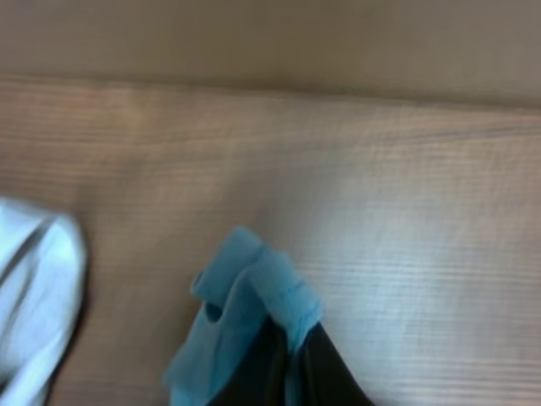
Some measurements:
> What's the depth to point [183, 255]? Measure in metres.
That's 0.200 m.
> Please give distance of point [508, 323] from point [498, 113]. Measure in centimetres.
They're about 12.0 cm apart.
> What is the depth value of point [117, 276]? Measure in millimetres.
That's 200 mm.
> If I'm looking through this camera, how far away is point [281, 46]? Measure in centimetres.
18.7 cm or so.
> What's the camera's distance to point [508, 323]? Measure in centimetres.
The camera is 18.1 cm from point [508, 323].
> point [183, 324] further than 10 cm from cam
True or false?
true
